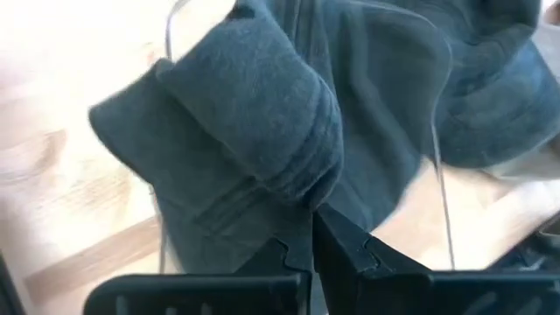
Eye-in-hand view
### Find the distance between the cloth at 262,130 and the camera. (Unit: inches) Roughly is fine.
Depth: 4 in.

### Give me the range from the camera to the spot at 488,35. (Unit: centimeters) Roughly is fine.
It's roughly 23 cm from the lens.

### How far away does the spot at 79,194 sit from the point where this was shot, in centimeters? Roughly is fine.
About 23 cm.

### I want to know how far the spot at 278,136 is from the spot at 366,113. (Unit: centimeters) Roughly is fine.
Roughly 8 cm in a straight line.

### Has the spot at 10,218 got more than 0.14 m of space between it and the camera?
yes

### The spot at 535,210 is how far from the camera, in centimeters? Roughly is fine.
About 29 cm.

